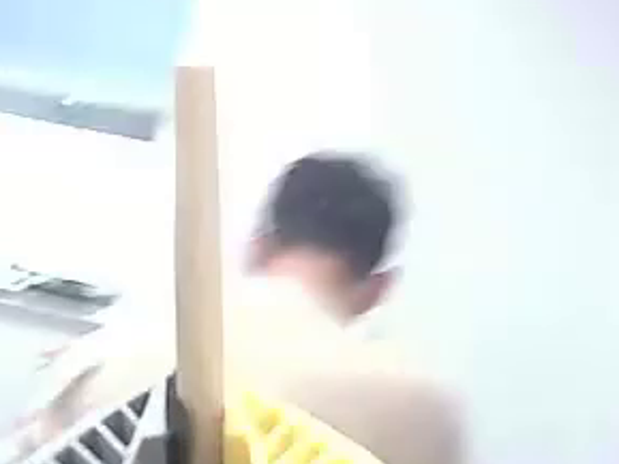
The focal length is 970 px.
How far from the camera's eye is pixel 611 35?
6.306 feet

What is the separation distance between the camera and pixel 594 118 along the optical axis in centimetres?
190.5

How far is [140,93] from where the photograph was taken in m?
2.03

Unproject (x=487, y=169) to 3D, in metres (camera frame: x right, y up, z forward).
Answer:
(0.344, 0.121, 1.913)

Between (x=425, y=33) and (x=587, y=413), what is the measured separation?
31.26 inches

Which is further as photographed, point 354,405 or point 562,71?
point 562,71

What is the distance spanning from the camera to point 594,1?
6.347 feet

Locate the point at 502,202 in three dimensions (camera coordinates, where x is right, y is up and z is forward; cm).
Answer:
(37.0, 5.8, 190.2)

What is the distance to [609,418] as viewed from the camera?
186.2 centimetres

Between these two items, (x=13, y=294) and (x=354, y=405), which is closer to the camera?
(x=354, y=405)

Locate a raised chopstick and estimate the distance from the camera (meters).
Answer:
(202, 240), 0.124 meters

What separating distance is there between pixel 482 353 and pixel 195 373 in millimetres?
1792

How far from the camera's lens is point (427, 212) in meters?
1.92

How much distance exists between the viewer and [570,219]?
1884 mm

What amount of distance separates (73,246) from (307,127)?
1.826 ft

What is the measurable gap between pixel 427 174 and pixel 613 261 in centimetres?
38.1

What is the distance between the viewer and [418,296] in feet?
6.22
